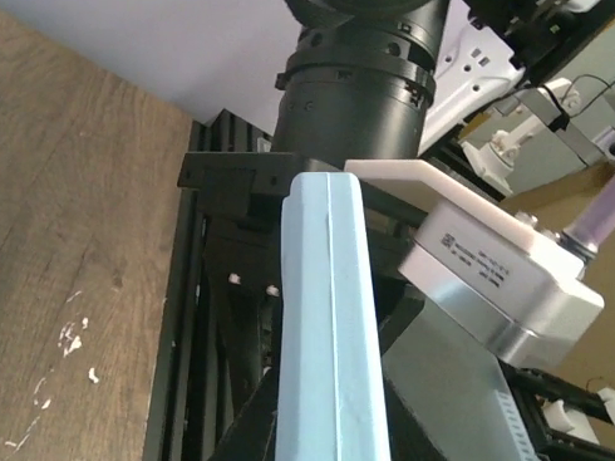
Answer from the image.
Q1. So how far is pixel x=14, y=207 from pixel x=74, y=405 (inches)?
A1. 6.9 in

Q2. distance from camera to pixel x=471, y=180 (inches)?
A2. 54.8 in

Q3. Tell me whether pixel x=320, y=324 is closer to the camera than pixel x=74, y=405. True or false?
A3. true

